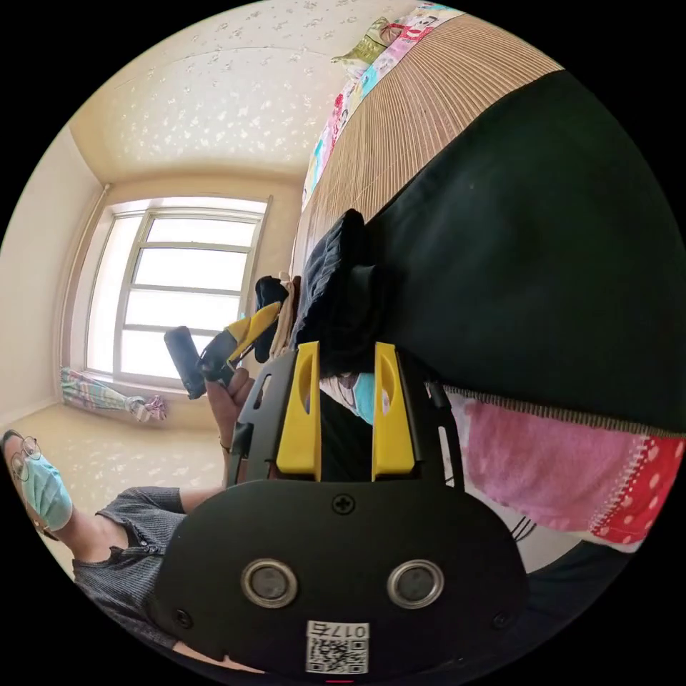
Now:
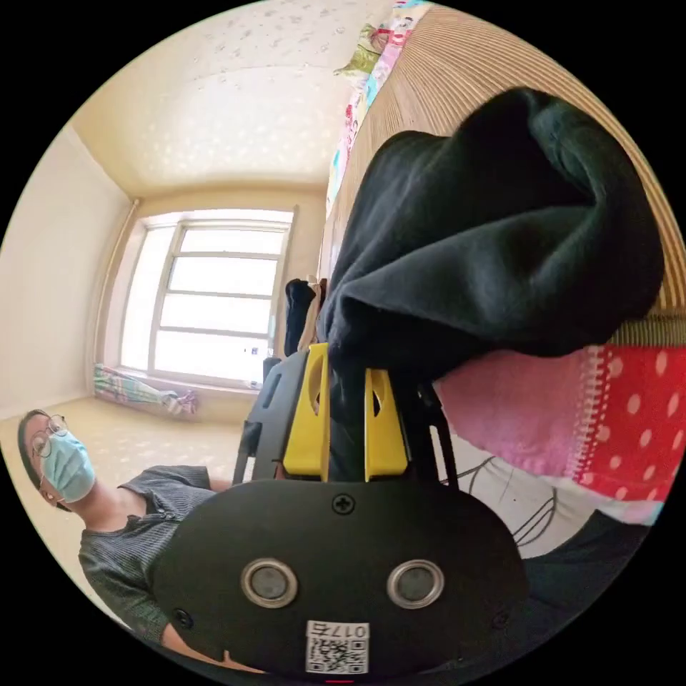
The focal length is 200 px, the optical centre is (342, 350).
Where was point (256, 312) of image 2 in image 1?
[224, 310]
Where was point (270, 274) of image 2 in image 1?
[239, 269]
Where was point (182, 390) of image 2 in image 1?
[149, 395]
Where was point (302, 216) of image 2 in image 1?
[276, 208]
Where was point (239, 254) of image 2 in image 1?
[208, 246]
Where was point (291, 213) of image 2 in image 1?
[265, 203]
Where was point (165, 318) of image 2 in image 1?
[130, 315]
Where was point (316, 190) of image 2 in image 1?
[293, 180]
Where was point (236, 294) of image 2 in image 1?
[204, 289]
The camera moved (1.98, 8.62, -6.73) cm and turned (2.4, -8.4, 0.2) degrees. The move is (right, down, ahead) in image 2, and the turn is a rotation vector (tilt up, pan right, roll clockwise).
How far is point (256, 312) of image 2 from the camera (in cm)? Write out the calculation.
Same point in image 1: (224, 310)
Lens distortion: too large to triangulate
Depth by eye ~ 215.5 cm
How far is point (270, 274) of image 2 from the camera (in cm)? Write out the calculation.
Same point in image 1: (239, 269)
Lens distortion: too large to triangulate
Depth by eye ~ 220.0 cm
